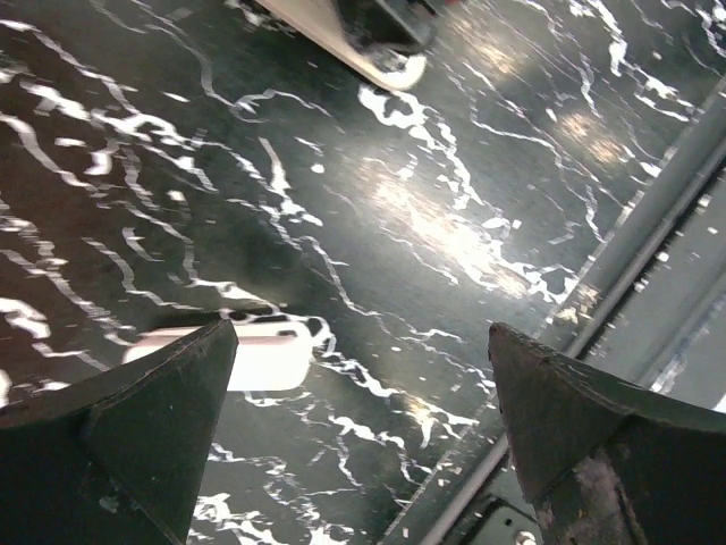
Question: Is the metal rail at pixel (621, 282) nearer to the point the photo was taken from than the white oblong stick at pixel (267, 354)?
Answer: no

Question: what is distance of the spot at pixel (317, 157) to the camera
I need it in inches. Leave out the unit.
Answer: 11.2

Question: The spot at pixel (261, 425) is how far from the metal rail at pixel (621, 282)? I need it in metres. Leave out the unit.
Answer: 0.284

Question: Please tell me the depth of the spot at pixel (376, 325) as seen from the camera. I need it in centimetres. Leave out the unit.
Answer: 30.6

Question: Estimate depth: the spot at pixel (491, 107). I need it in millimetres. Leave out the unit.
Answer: 295

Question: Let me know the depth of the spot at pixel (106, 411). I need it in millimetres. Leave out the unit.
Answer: 77

